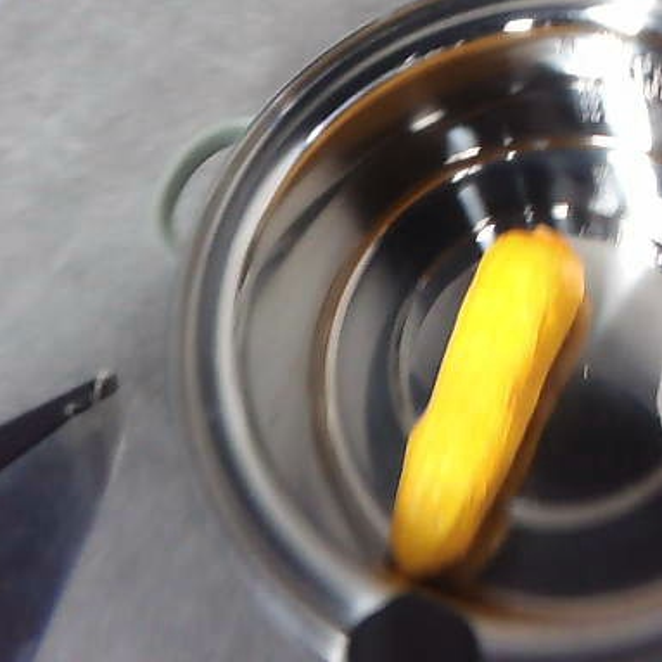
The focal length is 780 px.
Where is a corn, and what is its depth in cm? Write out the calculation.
Position in the image: (498, 386)
Edges: (418, 578), (556, 232)
Size in the image = sqrt((556 - 418)^2 + (578 - 232)^2) = 373 px
Physical size: about 13.3 cm
Depth = focal length * physical size / size in the image = 780 * 13.3 / 373 = 27.8 cm
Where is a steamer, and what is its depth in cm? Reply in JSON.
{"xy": [267, 249], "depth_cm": 29.8}
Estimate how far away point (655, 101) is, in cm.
29.9
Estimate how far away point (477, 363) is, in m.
0.284
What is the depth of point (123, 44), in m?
0.554
